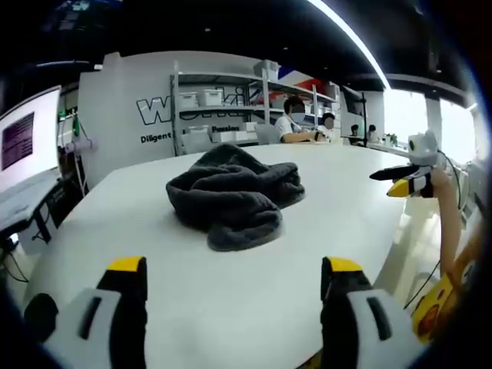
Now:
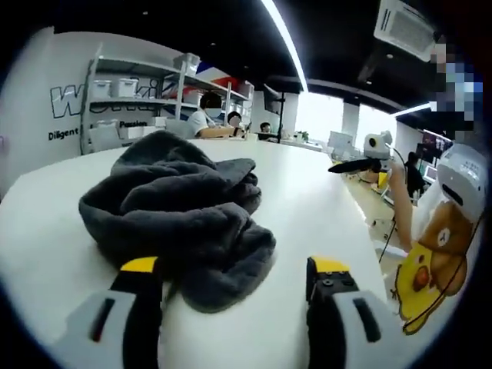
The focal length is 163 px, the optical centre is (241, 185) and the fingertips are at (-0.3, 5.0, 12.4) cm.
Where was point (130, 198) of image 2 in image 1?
[195, 184]
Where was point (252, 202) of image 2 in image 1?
[291, 198]
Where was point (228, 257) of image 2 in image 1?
[240, 223]
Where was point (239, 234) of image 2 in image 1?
[254, 211]
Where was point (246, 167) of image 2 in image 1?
[283, 169]
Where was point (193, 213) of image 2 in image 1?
[223, 193]
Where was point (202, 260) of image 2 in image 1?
[222, 220]
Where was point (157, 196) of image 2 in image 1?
[210, 184]
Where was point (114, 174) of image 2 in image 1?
[189, 171]
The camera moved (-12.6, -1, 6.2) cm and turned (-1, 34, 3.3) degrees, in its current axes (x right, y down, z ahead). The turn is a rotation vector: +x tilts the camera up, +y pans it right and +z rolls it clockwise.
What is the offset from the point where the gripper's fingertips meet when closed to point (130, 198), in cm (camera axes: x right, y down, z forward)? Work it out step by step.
Match in image 1: (195, 184)
Lens distortion: too large to triangulate
Depth by eye ≈ 13.4 cm
Right of the camera ≈ -11.1 cm
Down from the camera ≈ 1.3 cm
Offset = (right, down, depth) − fingertips = (-11.1, 1.3, 13.4) − (-0.3, 5.0, 12.4) = (-10.8, -3.7, 1.0) cm
Would the fingertips close on that exact spot? no
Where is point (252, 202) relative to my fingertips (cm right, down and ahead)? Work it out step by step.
Match in image 1: (291, 198)
Lens distortion: small
Without the rotation = (291, 198) rotated by (1, -34, -3.3) degrees = (192, 195)
Shift in x = 192 − 252 = -60 px
Pixels from centre = 192 − 241 = -49 px
Depth = (focal length × move right − pixels from centre × move ahead) / shift = (163 × (-12.6) − (-49) × 6.2) / (-60) = (-2053.8 − (-303.8)) / (-60) = -1750 / (-60) = 29.2 cm
Right of the camera = (x − centre x) × depth / focal length = (252 − 241) × 29.2 / 163 = 2.0 cm
Down from the camera = (y − centre y) × depth / focal length = (202 − 185) × 29.2 / 163 = 3.0 cm
Offset = (right, down, depth) − fingertips = (2.0, 3.0, 29.2) − (-0.3, 5.0, 12.4) = (2.3, -2.0, 16.8) cm
Would the fingertips close on that exact spot? no
